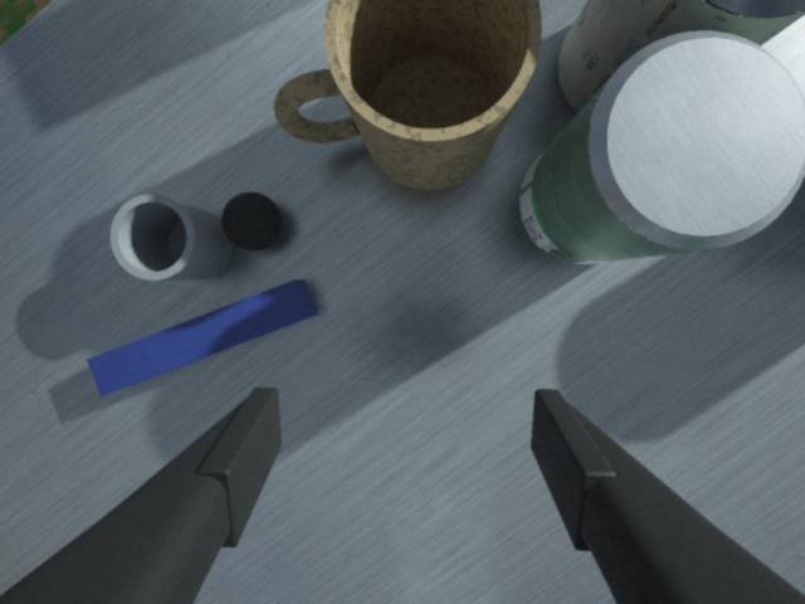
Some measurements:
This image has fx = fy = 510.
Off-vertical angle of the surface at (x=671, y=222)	89°
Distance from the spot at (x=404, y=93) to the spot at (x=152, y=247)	6 in
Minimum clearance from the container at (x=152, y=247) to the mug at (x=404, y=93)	2 in
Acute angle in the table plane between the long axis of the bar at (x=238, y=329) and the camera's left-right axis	21°
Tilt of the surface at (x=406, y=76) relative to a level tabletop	0°
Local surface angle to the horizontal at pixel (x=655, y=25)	90°
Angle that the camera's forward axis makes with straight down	3°
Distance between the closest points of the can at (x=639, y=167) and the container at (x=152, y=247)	6 in
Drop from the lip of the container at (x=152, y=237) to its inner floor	2 in
